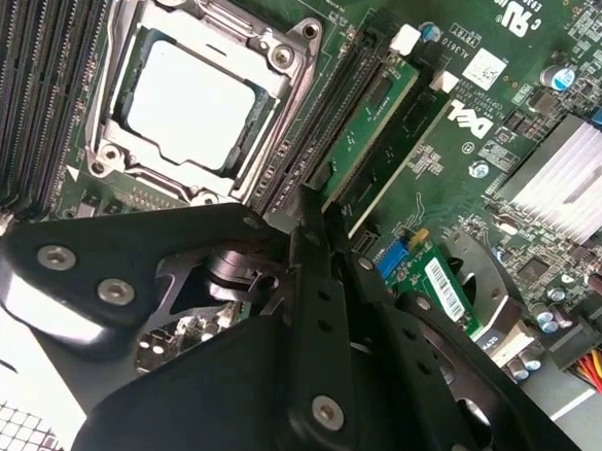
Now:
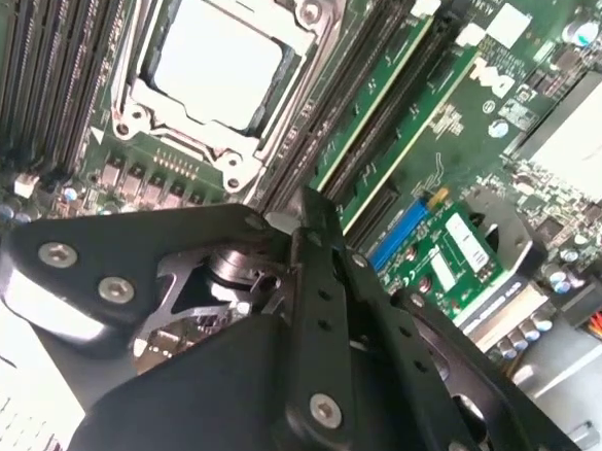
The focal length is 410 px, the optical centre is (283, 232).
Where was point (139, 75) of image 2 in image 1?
[112, 116]
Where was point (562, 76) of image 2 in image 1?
[541, 118]
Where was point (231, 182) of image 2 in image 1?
hidden
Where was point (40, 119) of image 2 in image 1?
[15, 158]
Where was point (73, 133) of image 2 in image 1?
[48, 171]
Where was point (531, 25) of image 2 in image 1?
[508, 68]
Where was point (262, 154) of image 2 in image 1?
[239, 193]
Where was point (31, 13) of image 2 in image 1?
[4, 56]
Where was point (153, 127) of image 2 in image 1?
[128, 166]
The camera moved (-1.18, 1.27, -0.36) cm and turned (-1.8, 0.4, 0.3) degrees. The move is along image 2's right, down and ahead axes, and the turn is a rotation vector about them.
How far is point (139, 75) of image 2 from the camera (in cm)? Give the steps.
Same point in image 1: (112, 116)
Lens distortion: small
Without the rotation = (112, 116) rotated by (1.8, -0.4, -0.3) degrees = (106, 103)
Parallax in x = 106 - 139 = -33 px
Pixels from centre = 106 - 283 = -177 px
Depth = (focal length * move right - pixels from centre * move ahead) / parallax = (410 * (-1.18) - (-177) * (-0.36)) / (-33) = (-483.8 - 63.72) / (-33) = -547.52 / (-33) = 16.6 cm
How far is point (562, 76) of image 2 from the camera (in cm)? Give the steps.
Same point in image 1: (541, 118)
Lens distortion: small
Without the rotation = (541, 118) rotated by (1.8, -0.4, -0.3) degrees = (539, 103)
Parallax in y = 103 - 76 = 27 px
Pixels from centre = 103 - 232 = -129 px
Depth = (focal length * move down - pixels from centre * move ahead) / parallax = (410 * 1.27 - (-129) * (-0.36)) / 27 = (520.7 - 46.44) / 27 = 474.26 / 27 = 17.6 cm
